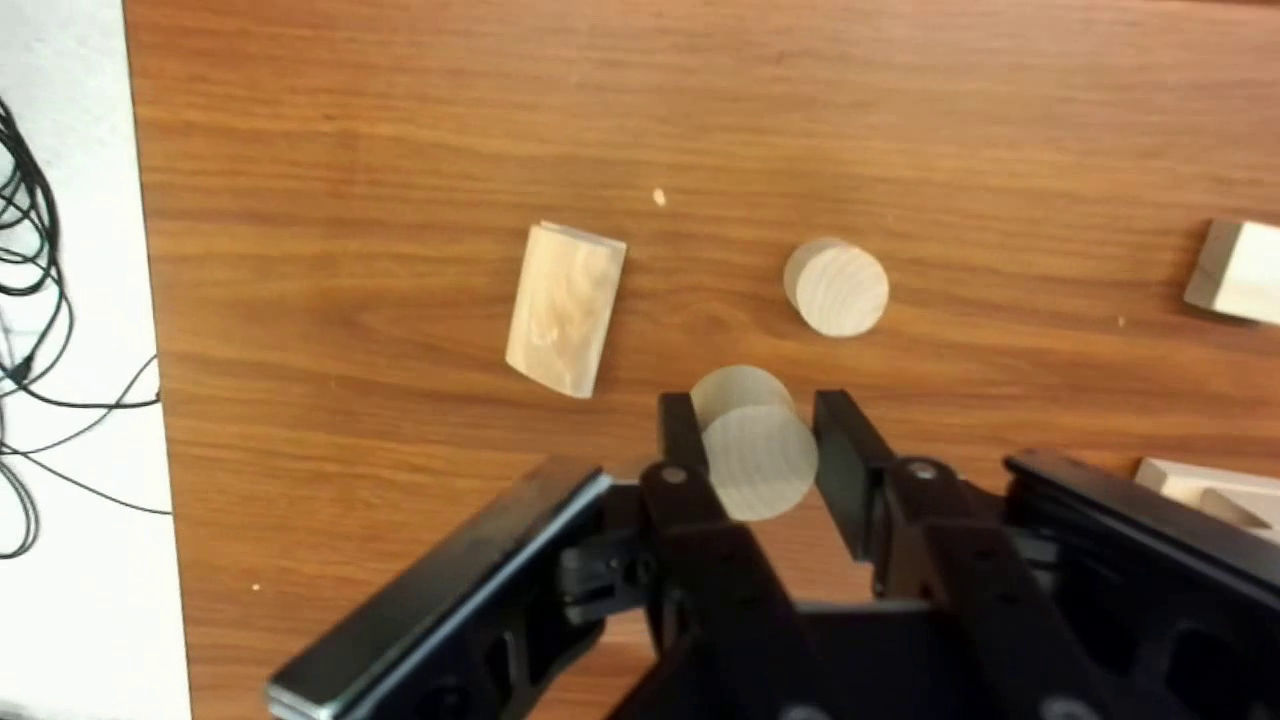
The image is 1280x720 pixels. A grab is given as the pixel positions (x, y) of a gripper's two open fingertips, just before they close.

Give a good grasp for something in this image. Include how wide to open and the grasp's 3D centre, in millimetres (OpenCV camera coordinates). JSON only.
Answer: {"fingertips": [[495, 284], [642, 322]], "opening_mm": 54, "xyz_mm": [-26, -21, 263]}

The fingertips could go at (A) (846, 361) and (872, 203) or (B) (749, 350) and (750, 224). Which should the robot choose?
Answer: A

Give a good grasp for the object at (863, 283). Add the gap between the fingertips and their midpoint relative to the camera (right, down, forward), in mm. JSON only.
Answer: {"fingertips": [[780, 336], [876, 222]], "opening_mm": 50, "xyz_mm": [65, -28, 256]}

